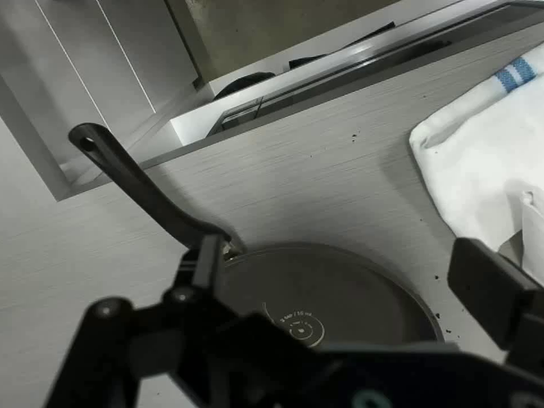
extra camera distance the point at (483, 341) compared to the blue-striped cloth at (534, 142): 0.140m
range to the handle at (137, 183): 0.383m
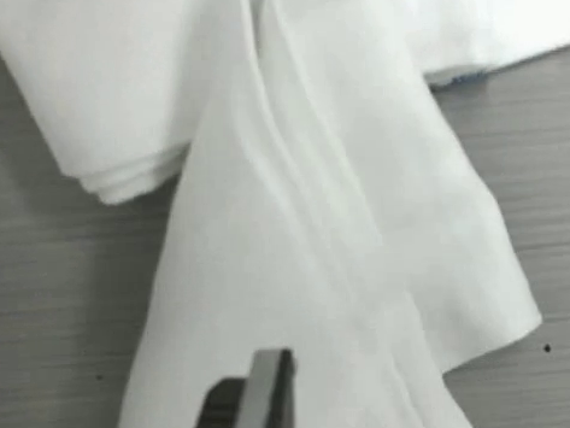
range to the point at (563, 115): 0.269m
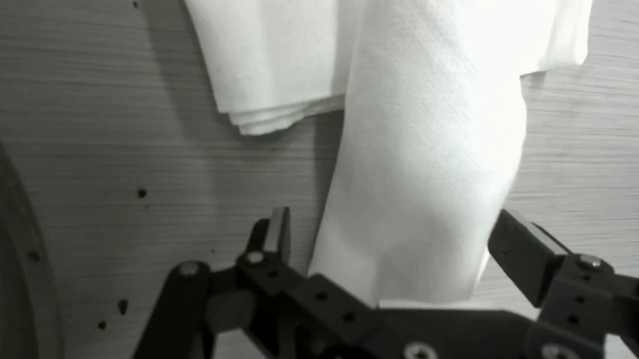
range to the folded white cloth at (279, 55): 0.143m
